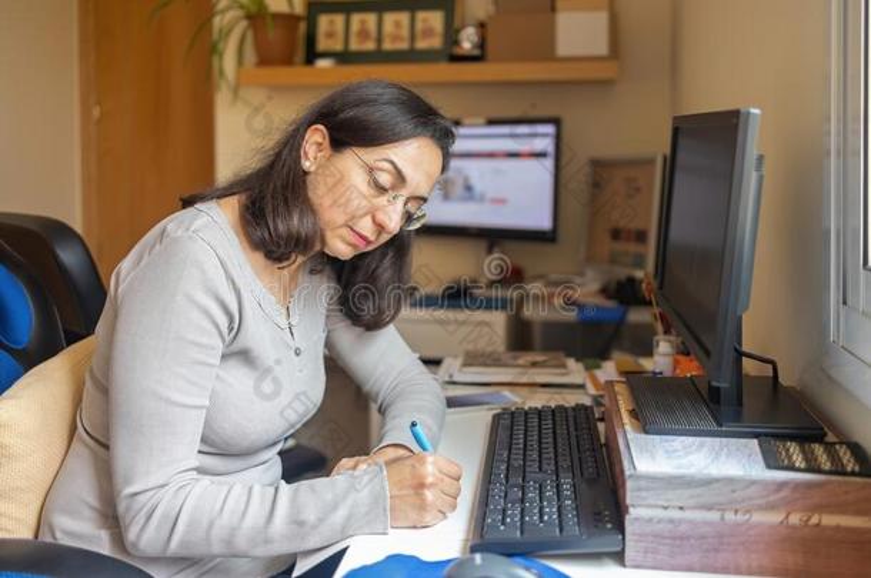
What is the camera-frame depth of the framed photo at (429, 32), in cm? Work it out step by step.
Edges: (429, 9), (429, 50)
True span across the view ≈ 13.3 cm
Apparent span = 50 - 9 = 41 px
Focal length ≈ 890 px
Depth = focal length · true span / apparent span = 890 · 13.3 / 41 = 288.7 cm
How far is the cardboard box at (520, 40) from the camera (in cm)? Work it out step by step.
Edges: (486, 37), (554, 37)
True span across the view ≈ 21.8 cm
Apparent span = 554 - 486 = 68 px
Depth = focal length · true span / apparent span = 890 · 21.8 / 68 = 285.3 cm
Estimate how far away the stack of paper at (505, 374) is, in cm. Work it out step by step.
Edges: (438, 370), (584, 373)
True span across the view ≈ 31.2 cm
Apparent span = √((584 - 438)² + (373 - 370)²) = 146 px
Depth = focal length · true span / apparent span = 890 · 31.2 / 146 = 190.2 cm
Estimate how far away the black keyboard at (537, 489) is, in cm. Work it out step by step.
Edges: (473, 519), (621, 519)
True span across the view ≈ 17.9 cm
Apparent span = 621 - 473 = 148 px
Depth = focal length · true span / apparent span = 890 · 17.9 / 148 = 107.6 cm
